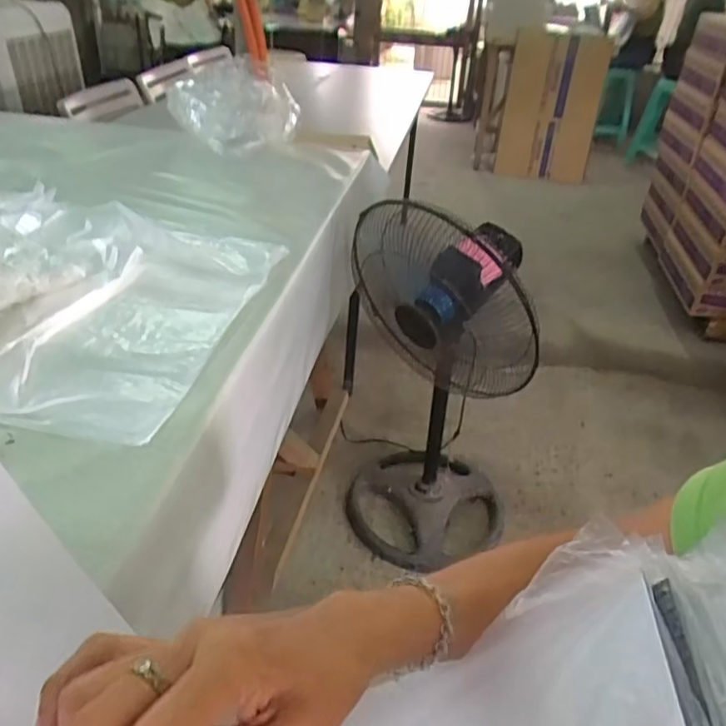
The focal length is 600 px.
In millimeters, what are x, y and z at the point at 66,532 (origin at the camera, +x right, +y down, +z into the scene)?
(-211, 120, 424)

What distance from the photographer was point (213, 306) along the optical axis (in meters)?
0.688

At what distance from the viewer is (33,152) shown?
117.1 centimetres

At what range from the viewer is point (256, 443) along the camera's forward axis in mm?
680

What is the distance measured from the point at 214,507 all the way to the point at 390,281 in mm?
570

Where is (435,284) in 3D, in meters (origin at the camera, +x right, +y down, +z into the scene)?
(0.120, -0.131, 0.991)

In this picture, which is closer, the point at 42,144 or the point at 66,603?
the point at 66,603

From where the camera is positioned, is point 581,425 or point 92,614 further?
point 581,425

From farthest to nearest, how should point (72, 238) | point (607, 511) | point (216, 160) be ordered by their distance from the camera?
point (607, 511) → point (216, 160) → point (72, 238)

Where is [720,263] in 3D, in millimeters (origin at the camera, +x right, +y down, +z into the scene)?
(1068, -297, 1781)

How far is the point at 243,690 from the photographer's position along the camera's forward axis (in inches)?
8.00

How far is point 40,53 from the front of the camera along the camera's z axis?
1924 mm

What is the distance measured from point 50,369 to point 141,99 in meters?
1.493

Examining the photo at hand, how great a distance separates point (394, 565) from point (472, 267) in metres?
0.698

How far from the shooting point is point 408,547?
4.386ft

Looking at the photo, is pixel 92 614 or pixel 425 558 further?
pixel 425 558

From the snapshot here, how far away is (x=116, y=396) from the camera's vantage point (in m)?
0.554

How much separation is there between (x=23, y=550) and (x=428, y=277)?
0.777 metres

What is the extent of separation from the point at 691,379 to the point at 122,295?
68.98 inches

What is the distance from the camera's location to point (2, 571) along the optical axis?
1.023ft

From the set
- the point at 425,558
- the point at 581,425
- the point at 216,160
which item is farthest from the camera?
the point at 581,425

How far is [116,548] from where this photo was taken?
42.9 cm

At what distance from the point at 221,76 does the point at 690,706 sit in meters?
1.187
